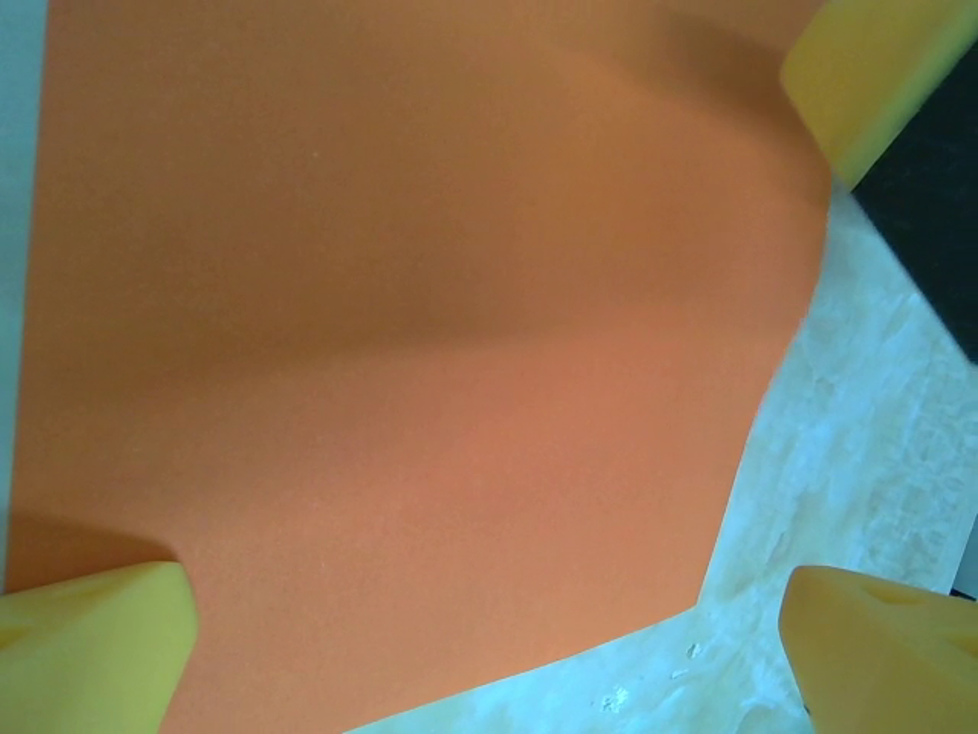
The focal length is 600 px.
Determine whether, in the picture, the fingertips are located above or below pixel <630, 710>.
above
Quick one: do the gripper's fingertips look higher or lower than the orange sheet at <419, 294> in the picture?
lower
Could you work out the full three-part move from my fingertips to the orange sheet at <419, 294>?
1.2 centimeters to the left, 3.7 centimeters up, 3.3 centimeters forward
